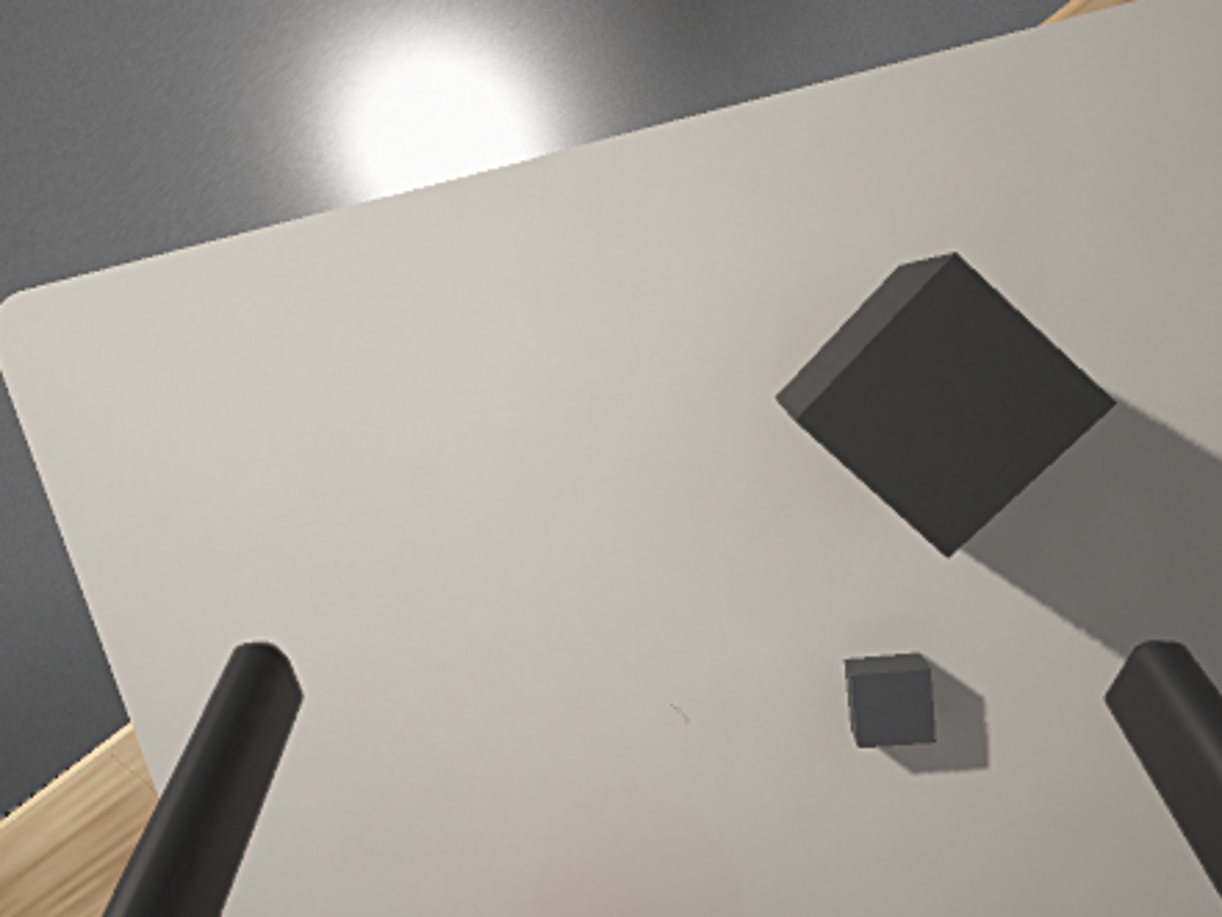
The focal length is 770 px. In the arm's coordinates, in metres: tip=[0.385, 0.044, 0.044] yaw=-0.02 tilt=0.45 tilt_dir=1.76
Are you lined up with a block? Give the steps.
Block: pixel (943, 400)
Spot straight below the gripper: (699, 493)
Gap right in the picture ≈ 0.042 m
Gap up in the picture ≈ 0.027 m
Picture right, in the arm's axes = (cos(yaw), sin(yaw)) = (cos(-0.02), sin(-0.02)) = (1.000, -0.020)
Picture up, in the arm's axes = (-sin(yaw), cos(yaw)) = (0.020, 1.000)
Move = gap right × picture right + gap up × picture up = 0.042 × (1.000, -0.020) + 0.027 × (0.020, 1.000) = (0.043, 0.026) m
Target = tip + move = (0.385, 0.044) + (0.043, 0.026) = (0.428, 0.070) m
Length of the move = √(0.043² + 0.026²) = 0.050 m
Lined up (within 0.02 m)? 0.050 ≥ 0.02, so no
